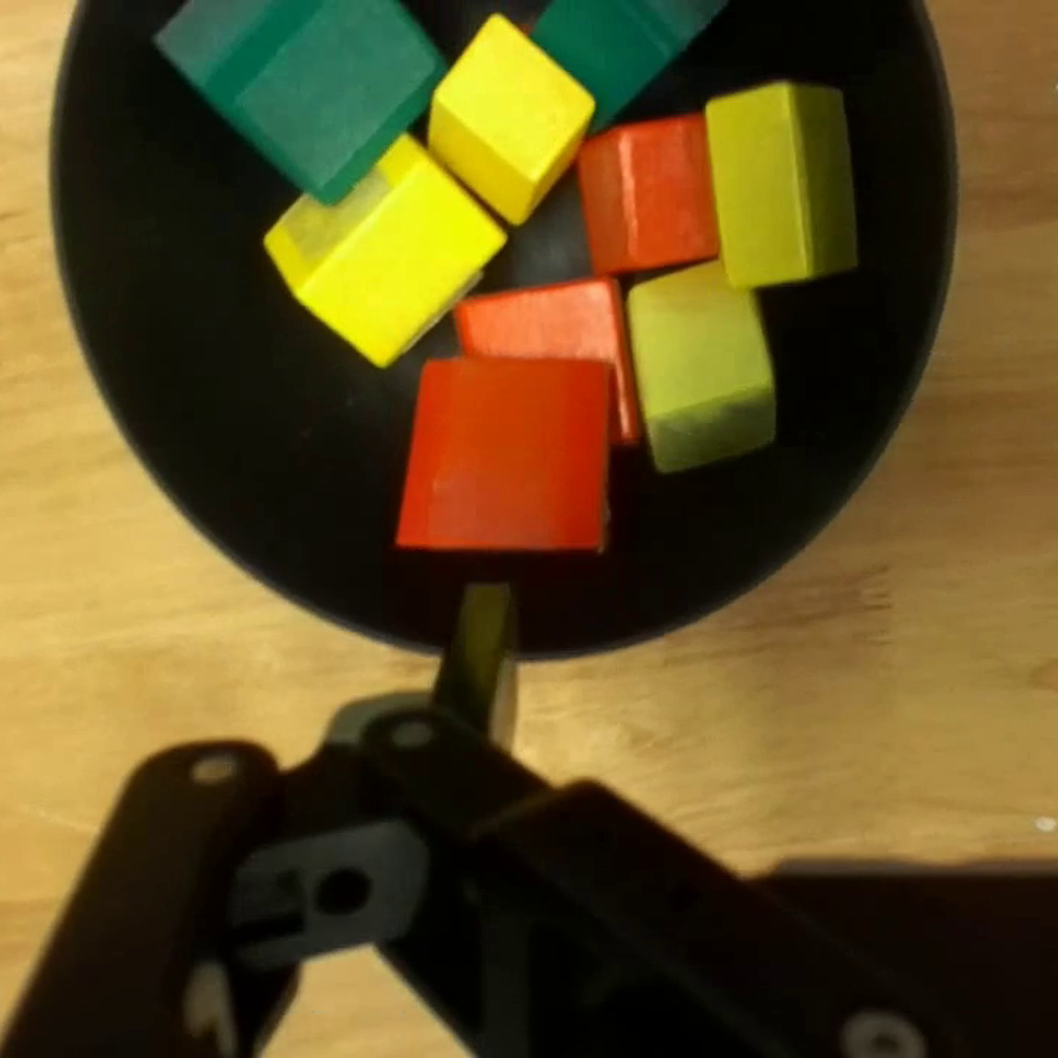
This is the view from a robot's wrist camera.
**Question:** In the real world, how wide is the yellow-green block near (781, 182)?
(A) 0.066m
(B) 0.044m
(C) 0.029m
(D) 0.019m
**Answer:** C

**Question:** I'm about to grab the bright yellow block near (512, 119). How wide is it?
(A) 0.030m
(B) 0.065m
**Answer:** A

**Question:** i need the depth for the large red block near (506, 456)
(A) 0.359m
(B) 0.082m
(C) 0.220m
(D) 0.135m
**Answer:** C

